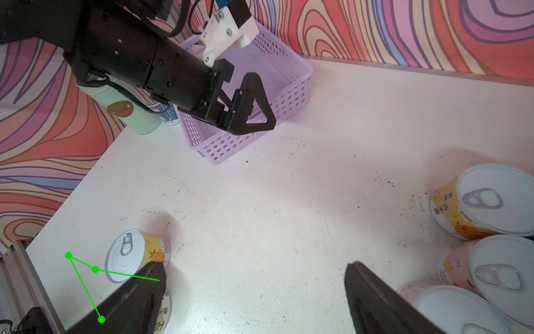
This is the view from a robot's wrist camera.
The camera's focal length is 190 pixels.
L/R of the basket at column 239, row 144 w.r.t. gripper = left
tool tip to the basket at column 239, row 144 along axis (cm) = 30.1
